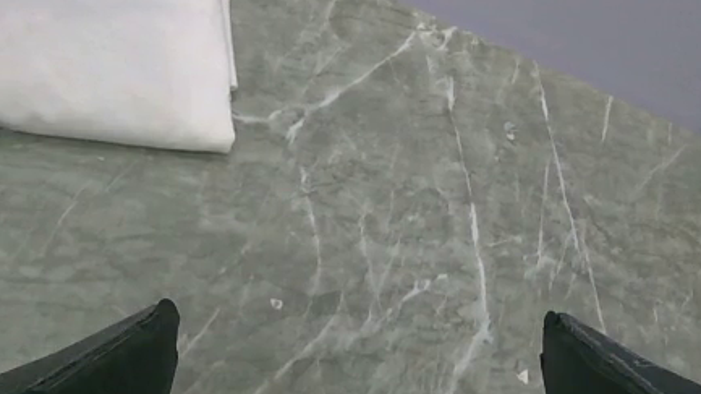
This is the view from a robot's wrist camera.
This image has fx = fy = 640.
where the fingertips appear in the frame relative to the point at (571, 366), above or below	Above.
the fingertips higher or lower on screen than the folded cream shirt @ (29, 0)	Lower.
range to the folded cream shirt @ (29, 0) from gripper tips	29.6 cm.
